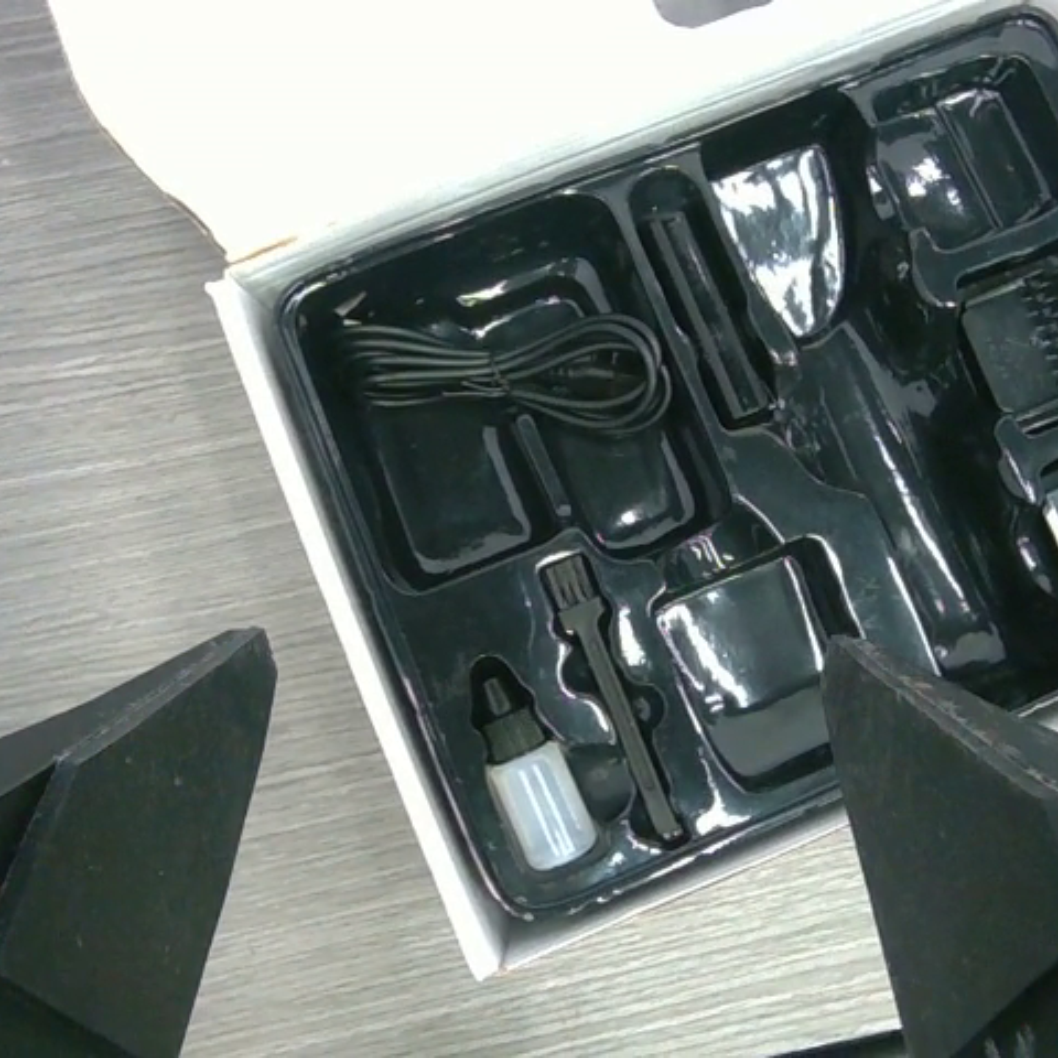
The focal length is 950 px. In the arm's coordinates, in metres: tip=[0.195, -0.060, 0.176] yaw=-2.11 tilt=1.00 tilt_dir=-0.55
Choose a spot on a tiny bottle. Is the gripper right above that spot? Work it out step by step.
Tiny bottle: pixel (525, 772)
Going straight down, the gripper lands at: (544, 650)
Gap right in the image ≈ -0.006 m
Gap up in the image ≈ -0.033 m
Image right, in the arm's axes = (cos(yaw), sin(yaw)) = (cos(-2.11), sin(-2.11)) = (-0.513, -0.858)
Image up, in the arm's axes = (-sin(yaw), cos(yaw)) = (0.858, -0.513)
Move = gap right × image right + gap up × image up = -0.006 × (-0.513, -0.858) + (-0.033) × (0.858, -0.513) = (-0.025, 0.022) m
New position = tip + move = (0.195, -0.060) + (-0.025, 0.022) = (0.170, -0.038) m
Length of the move = √((-0.025)² + 0.022²) = 0.033 m
Lined up (within 0.02 m)? 0.033 ≥ 0.02, so no
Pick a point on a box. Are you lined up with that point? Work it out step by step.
Box: pixel (325, 120)
Going straight down, the gripper lands at: (544, 650)
Gap right in the image ≈ -0.060 m
Gap up in the image ≈ 0.146 m
Image right, in the arm's axes = (cos(yaw), sin(yaw)) = (cos(-2.11), sin(-2.11)) = (-0.513, -0.858)
Image up, in the arm's axes = (-sin(yaw), cos(yaw)) = (0.858, -0.513)
Move = gap right × image right + gap up × image up = -0.060 × (-0.513, -0.858) + 0.146 × (0.858, -0.513) = (0.156, -0.023) m
New position = tip + move = (0.195, -0.060) + (0.156, -0.023) = (0.351, -0.083) m
Length of the move = √(0.156² + (-0.023)²) = 0.158 m
Lined up (within 0.02 m)? 0.158 ≥ 0.02, so no
